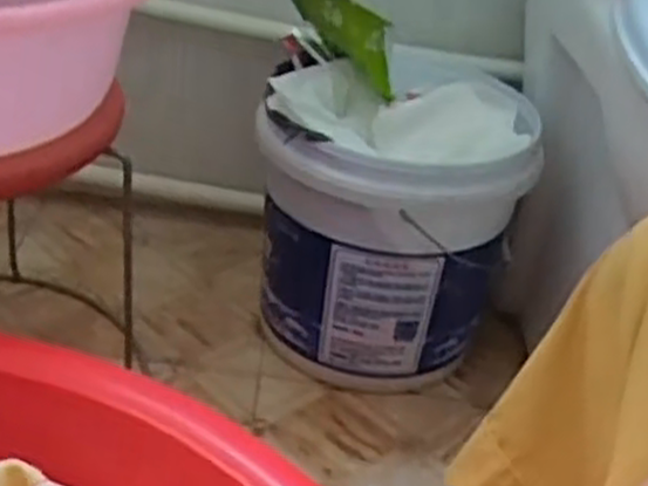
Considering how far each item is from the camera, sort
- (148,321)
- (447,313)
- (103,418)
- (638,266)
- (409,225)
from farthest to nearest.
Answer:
(148,321) → (447,313) → (409,225) → (103,418) → (638,266)

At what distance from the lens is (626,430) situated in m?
0.39

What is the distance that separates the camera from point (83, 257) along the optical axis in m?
1.05

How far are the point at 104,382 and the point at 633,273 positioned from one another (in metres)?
0.31

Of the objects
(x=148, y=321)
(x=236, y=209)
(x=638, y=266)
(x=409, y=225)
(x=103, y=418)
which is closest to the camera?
(x=638, y=266)

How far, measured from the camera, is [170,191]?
43.78 inches

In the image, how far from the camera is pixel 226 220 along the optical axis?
1121 millimetres

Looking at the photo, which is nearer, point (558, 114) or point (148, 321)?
point (558, 114)

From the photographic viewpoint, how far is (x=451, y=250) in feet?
2.72

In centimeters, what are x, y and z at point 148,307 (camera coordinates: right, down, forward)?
(-19.0, 7.0, 99.8)

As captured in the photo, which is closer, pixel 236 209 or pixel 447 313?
pixel 447 313

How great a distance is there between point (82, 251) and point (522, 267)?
1.595 feet

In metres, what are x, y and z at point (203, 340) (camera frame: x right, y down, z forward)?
(-0.125, 0.101, 0.961)

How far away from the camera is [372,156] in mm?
785

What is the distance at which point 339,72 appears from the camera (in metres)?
0.82

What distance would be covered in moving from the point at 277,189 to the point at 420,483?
29.2cm

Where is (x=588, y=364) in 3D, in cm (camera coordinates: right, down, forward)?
(12.7, 5.9, 46.1)

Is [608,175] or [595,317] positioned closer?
[595,317]

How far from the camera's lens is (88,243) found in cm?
107.1

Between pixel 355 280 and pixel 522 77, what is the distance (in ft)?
1.06

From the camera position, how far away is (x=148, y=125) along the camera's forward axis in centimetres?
108.1

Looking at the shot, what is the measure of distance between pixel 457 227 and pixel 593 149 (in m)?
0.15

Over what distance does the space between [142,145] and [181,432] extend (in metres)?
0.60
